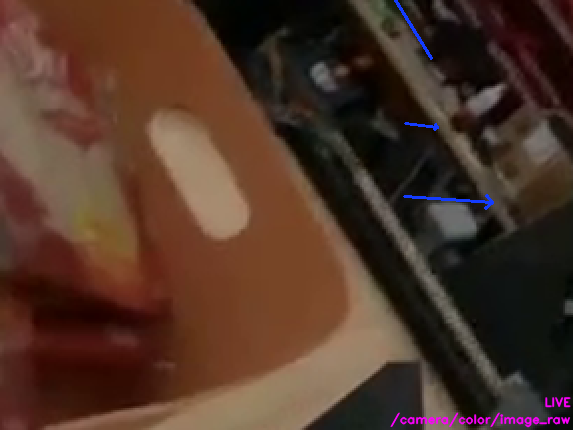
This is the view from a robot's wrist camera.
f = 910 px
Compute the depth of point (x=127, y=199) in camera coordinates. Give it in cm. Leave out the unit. 34.5
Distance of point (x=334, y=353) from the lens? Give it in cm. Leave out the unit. 60.6
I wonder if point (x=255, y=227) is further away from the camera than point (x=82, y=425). Yes
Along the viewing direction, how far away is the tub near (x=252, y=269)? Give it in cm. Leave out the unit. 35.8
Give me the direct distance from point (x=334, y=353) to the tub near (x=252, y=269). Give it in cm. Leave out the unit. 26.1
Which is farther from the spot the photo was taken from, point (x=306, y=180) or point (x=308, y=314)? point (x=306, y=180)
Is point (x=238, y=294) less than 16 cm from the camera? No
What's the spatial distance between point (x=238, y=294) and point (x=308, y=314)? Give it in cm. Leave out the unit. 3.4
